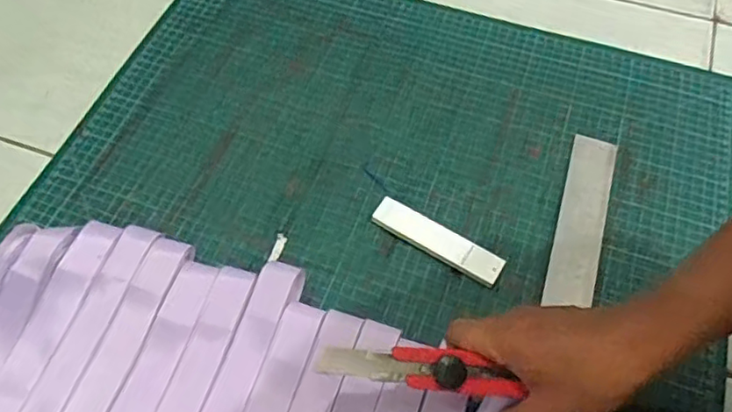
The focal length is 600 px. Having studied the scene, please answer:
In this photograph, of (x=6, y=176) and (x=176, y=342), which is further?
(x=6, y=176)

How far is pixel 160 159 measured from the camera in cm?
56.0

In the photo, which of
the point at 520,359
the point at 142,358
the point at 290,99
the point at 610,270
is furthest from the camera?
the point at 290,99

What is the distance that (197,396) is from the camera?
1.456 feet

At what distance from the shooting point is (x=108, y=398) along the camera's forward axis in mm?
444

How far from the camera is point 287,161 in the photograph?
0.562m

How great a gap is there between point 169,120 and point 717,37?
576 millimetres

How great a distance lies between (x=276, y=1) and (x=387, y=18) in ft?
0.411

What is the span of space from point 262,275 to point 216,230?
66 mm

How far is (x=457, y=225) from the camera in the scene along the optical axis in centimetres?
52.6

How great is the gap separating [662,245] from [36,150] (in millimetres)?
571

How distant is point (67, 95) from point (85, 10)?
0.123 metres

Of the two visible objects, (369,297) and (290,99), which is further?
(290,99)

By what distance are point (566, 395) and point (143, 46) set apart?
52.6 cm

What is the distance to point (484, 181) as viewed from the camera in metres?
0.551

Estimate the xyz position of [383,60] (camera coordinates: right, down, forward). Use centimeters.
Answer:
(1.8, -14.9, 61.7)

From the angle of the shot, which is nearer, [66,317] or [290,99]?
[66,317]

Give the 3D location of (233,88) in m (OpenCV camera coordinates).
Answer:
(-0.132, -0.118, 0.606)

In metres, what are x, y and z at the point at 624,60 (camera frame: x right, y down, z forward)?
(0.267, -0.151, 0.621)

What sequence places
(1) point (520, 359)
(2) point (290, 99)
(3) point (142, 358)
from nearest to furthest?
(1) point (520, 359) → (3) point (142, 358) → (2) point (290, 99)

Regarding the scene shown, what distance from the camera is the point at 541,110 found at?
59.5 cm

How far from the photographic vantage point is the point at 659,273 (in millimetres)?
499

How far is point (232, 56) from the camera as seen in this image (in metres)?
0.627
